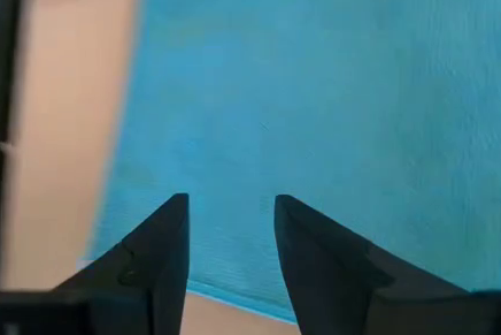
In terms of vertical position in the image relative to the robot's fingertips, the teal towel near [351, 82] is further up.
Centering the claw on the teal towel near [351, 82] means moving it 49 millimeters to the right and 27 millimeters up.
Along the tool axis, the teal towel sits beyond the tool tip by 53 millimeters.
